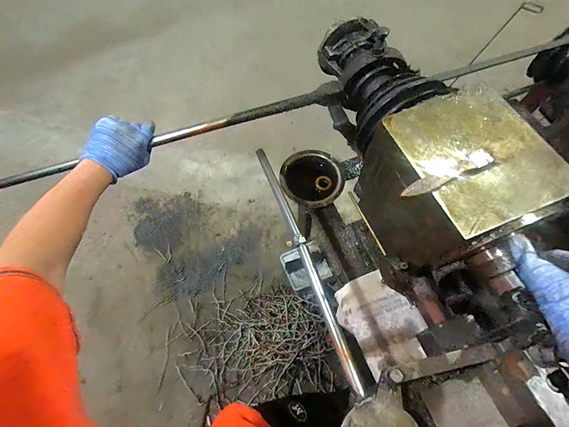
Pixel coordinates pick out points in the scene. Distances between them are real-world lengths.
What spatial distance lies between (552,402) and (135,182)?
1509mm

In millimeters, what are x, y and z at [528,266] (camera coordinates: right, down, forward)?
(228, 49, 278)

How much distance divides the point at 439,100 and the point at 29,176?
65.6 cm

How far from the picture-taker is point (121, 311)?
4.125ft

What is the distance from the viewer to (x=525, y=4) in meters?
1.111

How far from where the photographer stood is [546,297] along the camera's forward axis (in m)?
0.262

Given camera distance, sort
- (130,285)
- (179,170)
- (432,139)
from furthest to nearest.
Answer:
(179,170) > (130,285) > (432,139)

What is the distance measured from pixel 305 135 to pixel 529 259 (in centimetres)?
155.4

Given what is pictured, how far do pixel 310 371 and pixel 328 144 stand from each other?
123.3cm

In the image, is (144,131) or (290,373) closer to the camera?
(144,131)

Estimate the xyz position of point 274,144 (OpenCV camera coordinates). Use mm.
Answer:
(-60, -406, 1717)

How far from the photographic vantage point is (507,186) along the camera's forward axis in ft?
1.052

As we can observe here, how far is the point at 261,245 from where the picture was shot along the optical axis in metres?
1.380

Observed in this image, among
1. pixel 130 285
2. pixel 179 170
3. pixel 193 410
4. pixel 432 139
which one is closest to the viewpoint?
pixel 432 139

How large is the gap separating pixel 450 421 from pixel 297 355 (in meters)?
0.858

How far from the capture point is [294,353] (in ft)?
3.743

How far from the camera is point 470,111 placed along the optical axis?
0.365m

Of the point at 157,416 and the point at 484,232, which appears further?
the point at 157,416

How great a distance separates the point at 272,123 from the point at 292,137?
0.151 m

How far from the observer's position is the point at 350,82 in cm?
46.9

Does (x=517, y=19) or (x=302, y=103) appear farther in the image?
(x=517, y=19)

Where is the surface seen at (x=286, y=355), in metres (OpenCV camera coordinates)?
(0.006, 0.549, 1.140)

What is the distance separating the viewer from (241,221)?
56.38 inches
